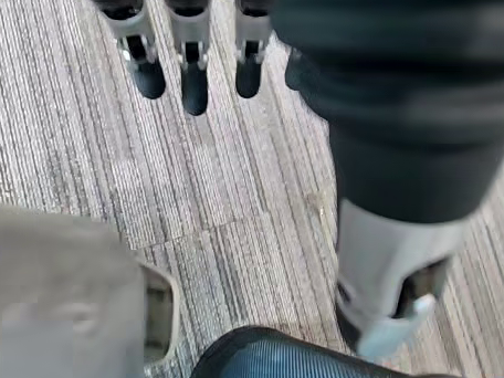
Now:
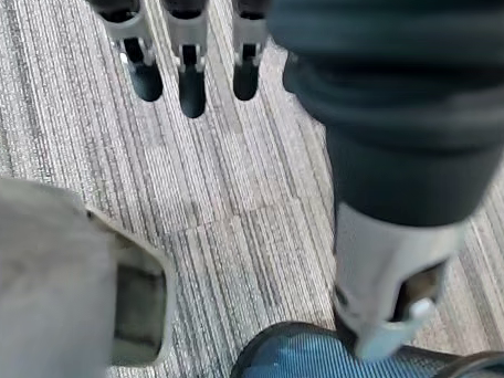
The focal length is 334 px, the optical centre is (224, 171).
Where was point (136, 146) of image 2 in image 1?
[103, 159]
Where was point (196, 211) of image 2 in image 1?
[164, 226]
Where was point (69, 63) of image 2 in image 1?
[31, 72]
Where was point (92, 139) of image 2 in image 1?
[55, 153]
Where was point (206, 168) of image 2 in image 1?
[176, 182]
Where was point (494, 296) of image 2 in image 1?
[453, 304]
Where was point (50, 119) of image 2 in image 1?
[10, 132]
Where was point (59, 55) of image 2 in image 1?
[20, 63]
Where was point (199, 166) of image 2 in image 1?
[169, 180]
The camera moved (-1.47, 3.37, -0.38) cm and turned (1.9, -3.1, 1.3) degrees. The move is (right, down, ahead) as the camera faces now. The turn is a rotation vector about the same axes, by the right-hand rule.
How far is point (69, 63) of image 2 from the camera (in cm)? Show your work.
Same point in image 1: (31, 72)
Lens distortion: small
With the camera's turn undone = (31, 72) rotated by (-1.9, 3.1, -1.3) degrees = (54, 91)
Parallax in y = 91 - 63 = 28 px
Pixels from centre = 91 - 171 = -80 px
Depth = (focal length * move down - pixels from centre * move ahead) / parallax = (334 * 3.37 - (-80) * (-0.38)) / 28 = (1125.58 - 30.4) / 28 = 1095.18 / 28 = 39.1 cm
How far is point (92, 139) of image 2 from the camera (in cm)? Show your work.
Same point in image 1: (55, 153)
Lens distortion: small
With the camera's turn undone = (55, 153) rotated by (-1.9, 3.1, -1.3) degrees = (77, 168)
Parallax in y = 168 - 139 = 29 px
Pixels from centre = 168 - 171 = -3 px
Depth = (focal length * move down - pixels from centre * move ahead) / parallax = (334 * 3.37 - (-3) * (-0.38)) / 29 = (1125.58 - 1.14) / 29 = 1124.44 / 29 = 38.8 cm
